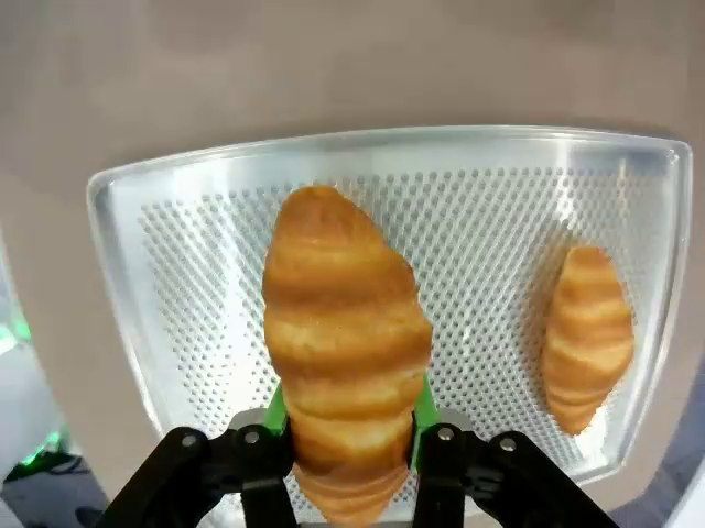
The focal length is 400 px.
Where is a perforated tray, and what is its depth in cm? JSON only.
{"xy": [483, 206], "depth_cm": 22.4}
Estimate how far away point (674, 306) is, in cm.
24.7
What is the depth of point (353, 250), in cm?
10.3
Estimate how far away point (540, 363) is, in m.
0.259
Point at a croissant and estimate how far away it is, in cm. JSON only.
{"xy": [346, 325], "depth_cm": 10.0}
